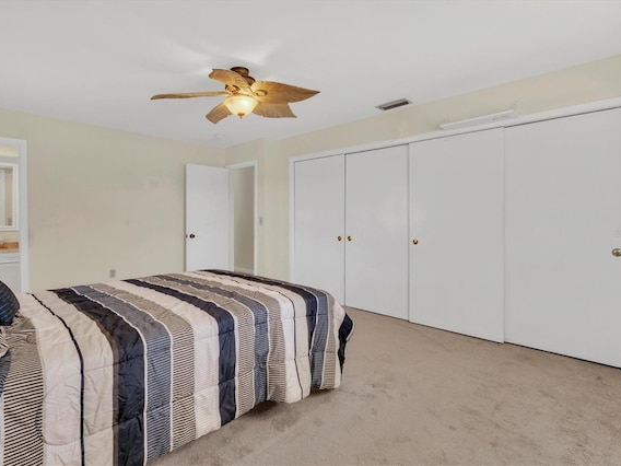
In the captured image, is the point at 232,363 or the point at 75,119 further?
the point at 75,119

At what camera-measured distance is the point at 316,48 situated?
2384mm

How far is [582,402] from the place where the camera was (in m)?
2.09

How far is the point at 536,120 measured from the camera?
2841mm

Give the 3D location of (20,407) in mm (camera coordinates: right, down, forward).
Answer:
(-984, 591, 1117)

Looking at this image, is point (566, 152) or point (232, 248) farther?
point (232, 248)

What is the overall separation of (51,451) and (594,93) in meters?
3.86

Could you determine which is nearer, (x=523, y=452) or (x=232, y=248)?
(x=523, y=452)

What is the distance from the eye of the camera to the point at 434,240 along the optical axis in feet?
11.3

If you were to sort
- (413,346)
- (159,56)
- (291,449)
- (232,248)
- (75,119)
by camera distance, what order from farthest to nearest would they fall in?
(232,248), (75,119), (413,346), (159,56), (291,449)

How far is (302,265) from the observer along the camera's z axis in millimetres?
4776

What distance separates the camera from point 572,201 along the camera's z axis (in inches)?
106

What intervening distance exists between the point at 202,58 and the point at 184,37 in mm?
264

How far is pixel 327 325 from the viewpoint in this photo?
2.12 metres

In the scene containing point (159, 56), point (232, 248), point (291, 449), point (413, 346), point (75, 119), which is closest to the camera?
point (291, 449)

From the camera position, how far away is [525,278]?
294 cm

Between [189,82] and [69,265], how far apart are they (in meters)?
2.76

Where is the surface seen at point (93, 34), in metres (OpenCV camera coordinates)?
(-1.42, -1.30, 2.16)

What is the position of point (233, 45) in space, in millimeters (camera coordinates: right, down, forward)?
(-534, -1295, 2306)

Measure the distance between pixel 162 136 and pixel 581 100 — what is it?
469cm

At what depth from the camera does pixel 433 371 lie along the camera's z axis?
8.17 ft

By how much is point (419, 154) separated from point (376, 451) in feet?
9.12

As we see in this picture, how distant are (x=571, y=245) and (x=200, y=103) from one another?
360cm
